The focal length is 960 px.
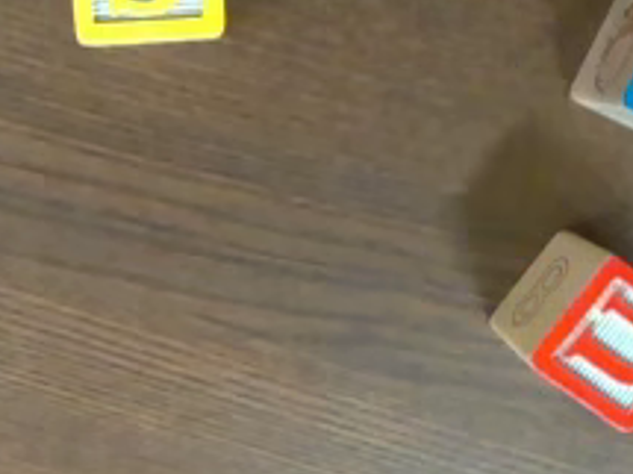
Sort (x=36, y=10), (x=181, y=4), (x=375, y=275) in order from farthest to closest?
1. (x=375, y=275)
2. (x=36, y=10)
3. (x=181, y=4)

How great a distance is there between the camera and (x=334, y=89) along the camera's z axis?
0.744 ft

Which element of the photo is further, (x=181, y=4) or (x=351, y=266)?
(x=351, y=266)

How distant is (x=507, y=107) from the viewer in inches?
9.12

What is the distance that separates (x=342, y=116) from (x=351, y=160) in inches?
0.42

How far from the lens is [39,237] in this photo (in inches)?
8.91

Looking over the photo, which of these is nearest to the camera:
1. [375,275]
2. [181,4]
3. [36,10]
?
[181,4]

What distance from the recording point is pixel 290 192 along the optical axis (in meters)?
0.23

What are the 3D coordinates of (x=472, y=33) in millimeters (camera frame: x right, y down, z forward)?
(36, -48, 227)

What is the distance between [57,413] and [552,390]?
4.89 inches

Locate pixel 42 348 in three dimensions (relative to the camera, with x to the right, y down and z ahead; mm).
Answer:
(-68, 28, 232)

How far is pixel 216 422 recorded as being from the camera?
0.24 metres

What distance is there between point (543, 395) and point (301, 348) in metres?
0.06

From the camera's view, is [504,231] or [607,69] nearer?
[607,69]

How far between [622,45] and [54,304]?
144 millimetres

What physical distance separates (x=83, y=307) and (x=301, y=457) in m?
0.07

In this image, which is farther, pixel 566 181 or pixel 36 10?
pixel 566 181

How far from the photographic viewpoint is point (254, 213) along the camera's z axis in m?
0.23

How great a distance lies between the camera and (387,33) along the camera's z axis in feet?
0.74

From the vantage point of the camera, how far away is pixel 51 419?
23.5 centimetres

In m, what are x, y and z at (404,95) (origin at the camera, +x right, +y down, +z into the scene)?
(0.020, -0.033, 0.229)

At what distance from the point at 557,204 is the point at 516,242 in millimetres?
13

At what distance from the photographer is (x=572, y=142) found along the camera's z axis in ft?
0.77
